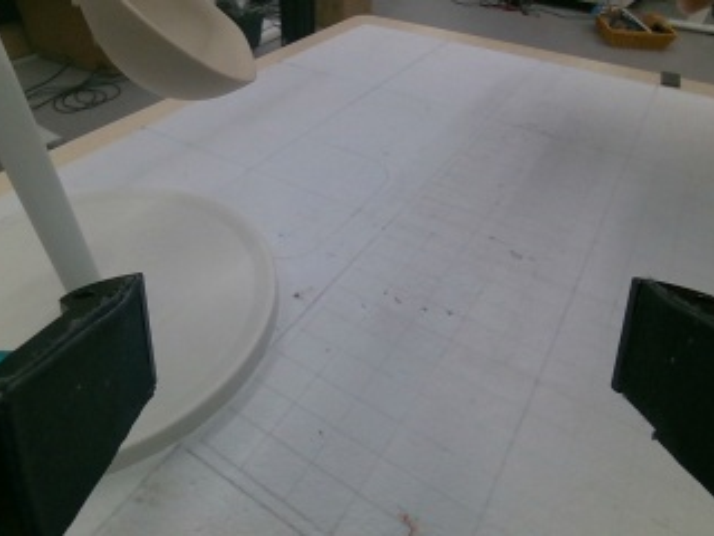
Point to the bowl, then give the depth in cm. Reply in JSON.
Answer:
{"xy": [166, 50], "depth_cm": 21.5}

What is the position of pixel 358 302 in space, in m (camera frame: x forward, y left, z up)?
(0.291, 0.000, -0.021)

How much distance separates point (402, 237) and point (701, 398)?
268 mm

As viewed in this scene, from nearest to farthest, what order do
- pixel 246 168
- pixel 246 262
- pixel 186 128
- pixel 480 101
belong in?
pixel 246 262 → pixel 246 168 → pixel 186 128 → pixel 480 101

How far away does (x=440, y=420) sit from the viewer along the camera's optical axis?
23.6cm

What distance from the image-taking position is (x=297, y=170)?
39.7 cm

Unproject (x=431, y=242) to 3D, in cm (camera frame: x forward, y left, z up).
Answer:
(33.6, -5.1, 1.8)

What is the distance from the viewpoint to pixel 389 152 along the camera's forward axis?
42.3 centimetres

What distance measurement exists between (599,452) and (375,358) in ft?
0.372

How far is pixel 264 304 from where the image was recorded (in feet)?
0.895

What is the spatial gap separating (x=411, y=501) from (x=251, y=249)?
0.175 meters

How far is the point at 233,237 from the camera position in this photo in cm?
31.4

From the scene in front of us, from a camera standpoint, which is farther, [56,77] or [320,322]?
[56,77]

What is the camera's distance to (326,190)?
0.377m

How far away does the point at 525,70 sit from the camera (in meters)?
0.586

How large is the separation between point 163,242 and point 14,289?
0.087m

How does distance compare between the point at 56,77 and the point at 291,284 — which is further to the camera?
the point at 56,77

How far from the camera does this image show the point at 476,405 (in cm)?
24.4
